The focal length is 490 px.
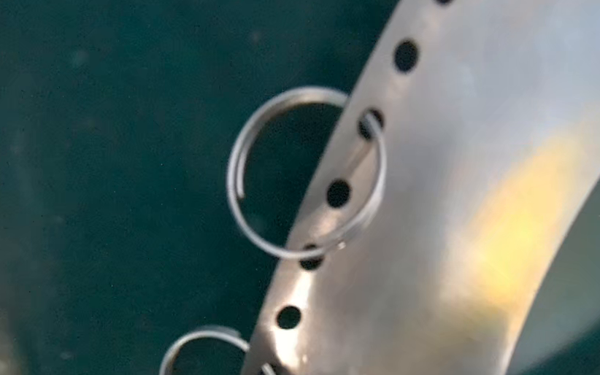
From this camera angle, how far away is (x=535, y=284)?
9.4 centimetres

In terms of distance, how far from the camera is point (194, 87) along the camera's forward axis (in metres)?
0.072

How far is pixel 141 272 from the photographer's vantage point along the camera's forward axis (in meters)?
0.078

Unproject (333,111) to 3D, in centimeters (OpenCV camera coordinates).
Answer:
(0.6, -1.0, 7.8)

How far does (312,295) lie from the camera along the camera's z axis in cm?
8.1

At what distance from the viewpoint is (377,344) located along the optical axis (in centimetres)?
8.8

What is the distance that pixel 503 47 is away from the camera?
0.252ft

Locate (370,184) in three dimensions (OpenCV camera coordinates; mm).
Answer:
(11, 0, 78)

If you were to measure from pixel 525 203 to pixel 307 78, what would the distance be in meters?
0.045

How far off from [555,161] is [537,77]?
0.61 inches

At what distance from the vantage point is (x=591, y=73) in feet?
0.272

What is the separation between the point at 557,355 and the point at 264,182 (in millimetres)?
83

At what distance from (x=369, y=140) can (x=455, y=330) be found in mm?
41

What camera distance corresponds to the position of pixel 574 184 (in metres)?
0.089

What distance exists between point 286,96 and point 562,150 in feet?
0.167

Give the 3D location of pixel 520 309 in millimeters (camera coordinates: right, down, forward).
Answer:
(45, 24, 95)

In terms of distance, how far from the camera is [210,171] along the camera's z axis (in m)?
0.076

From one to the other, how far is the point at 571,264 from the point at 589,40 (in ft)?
0.147
